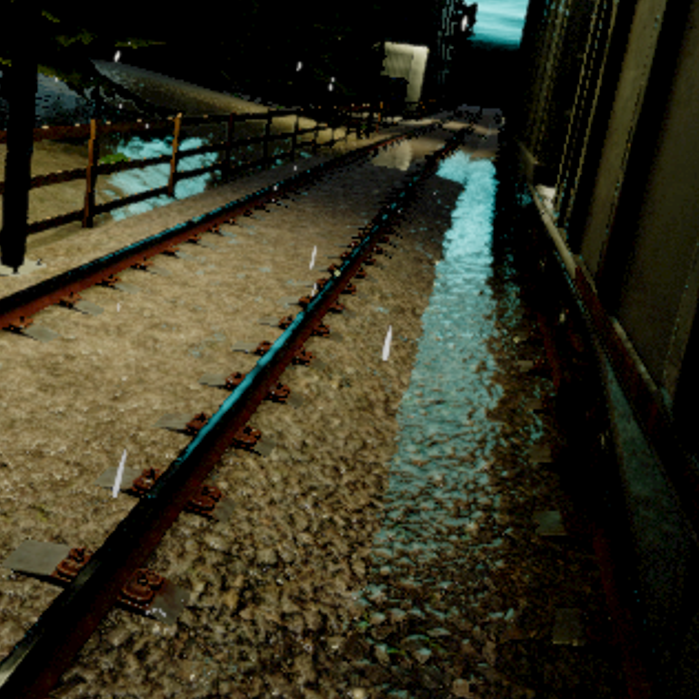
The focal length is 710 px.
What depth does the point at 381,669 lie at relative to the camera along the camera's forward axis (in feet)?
10.5

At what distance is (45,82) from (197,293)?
13626mm

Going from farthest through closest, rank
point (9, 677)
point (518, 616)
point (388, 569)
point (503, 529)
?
point (503, 529) > point (388, 569) > point (518, 616) > point (9, 677)

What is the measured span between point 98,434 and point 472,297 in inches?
205

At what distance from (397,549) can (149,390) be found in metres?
1.95

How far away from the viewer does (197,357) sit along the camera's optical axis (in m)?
5.45

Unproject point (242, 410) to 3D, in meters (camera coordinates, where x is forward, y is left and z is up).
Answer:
(4.61, 0.70, -0.36)

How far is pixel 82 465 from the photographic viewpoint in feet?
12.8

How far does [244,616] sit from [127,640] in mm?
516

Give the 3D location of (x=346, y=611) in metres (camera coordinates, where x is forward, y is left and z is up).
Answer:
(3.48, 0.04, -1.13)

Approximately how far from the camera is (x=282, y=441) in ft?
14.9

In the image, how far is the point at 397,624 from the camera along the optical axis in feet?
11.3

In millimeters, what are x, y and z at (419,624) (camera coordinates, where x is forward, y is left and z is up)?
(3471, -275, -1164)

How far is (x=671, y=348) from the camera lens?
6.38ft

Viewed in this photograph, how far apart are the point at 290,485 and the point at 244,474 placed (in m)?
0.27

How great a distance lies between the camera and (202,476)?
3.92 metres

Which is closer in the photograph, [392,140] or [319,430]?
[319,430]

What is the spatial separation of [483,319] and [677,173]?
5.21 metres

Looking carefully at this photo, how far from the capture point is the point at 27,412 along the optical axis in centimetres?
426

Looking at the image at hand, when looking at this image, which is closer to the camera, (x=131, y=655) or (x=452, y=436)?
(x=131, y=655)

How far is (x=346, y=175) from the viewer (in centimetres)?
1623

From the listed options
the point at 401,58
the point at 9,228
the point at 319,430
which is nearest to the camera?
the point at 319,430

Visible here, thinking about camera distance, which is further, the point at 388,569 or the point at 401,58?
the point at 401,58
